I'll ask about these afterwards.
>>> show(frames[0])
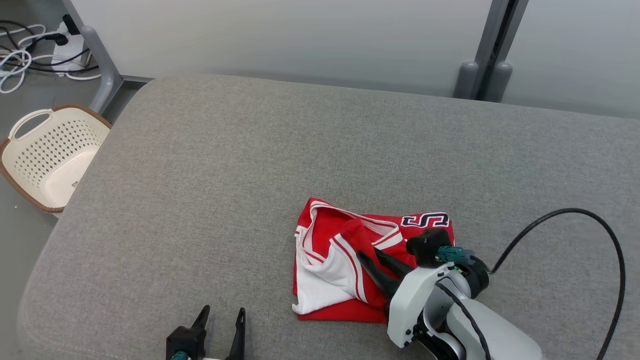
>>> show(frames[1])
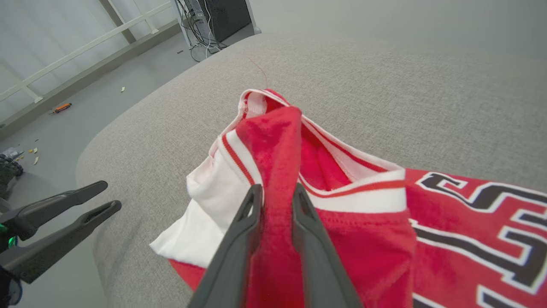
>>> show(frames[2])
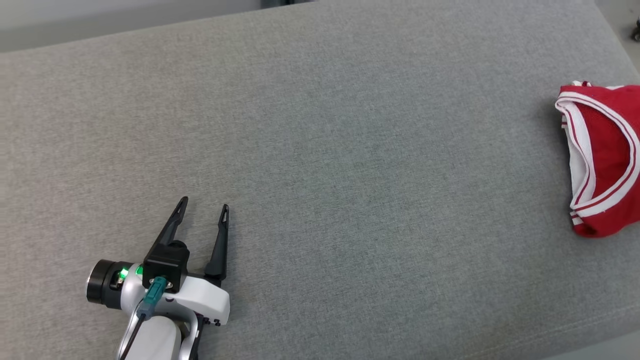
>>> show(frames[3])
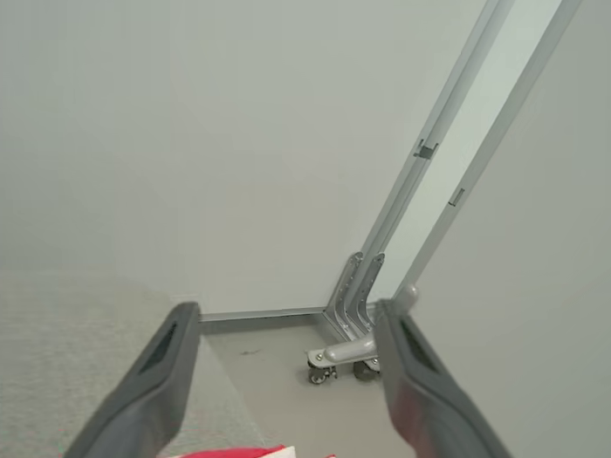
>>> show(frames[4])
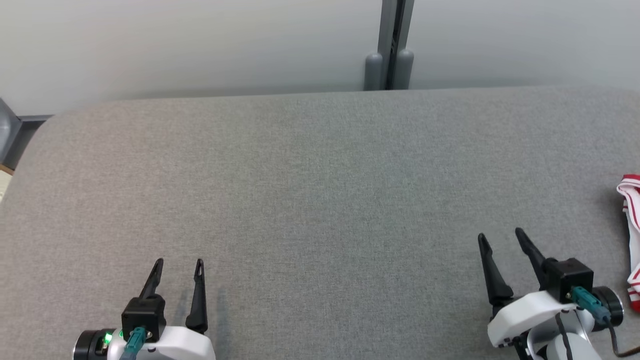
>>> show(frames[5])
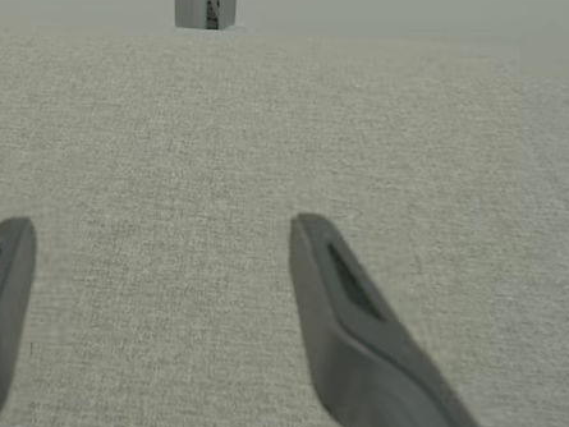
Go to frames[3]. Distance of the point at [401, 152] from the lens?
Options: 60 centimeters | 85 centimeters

85 centimeters

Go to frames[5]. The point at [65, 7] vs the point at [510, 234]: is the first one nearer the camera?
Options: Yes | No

No

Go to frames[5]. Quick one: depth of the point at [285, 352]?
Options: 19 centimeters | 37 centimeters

19 centimeters

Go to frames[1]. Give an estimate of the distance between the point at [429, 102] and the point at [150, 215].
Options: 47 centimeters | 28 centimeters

28 centimeters

